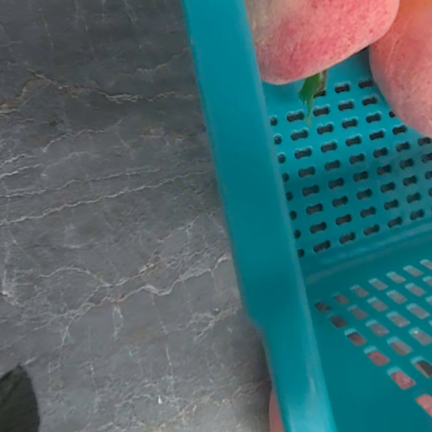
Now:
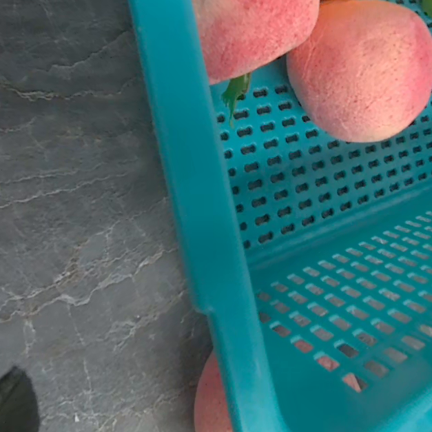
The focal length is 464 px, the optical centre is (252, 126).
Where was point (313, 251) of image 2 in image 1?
[398, 255]
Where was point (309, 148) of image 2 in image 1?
[396, 145]
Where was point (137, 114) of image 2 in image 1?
hidden
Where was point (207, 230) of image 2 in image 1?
[259, 242]
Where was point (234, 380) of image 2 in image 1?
[286, 395]
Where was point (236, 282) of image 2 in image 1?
[289, 295]
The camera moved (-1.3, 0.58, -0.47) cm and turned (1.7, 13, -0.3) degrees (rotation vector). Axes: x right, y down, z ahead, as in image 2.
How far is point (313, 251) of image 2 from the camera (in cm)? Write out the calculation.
In image 1: (398, 255)
Lens distortion: small, but non-square pixels can throw off triangulation
Estimated depth ≈ 25.4 cm
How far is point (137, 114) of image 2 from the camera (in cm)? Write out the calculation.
In image 1: hidden, so can't triangulate
Estimated depth ≈ 22.0 cm
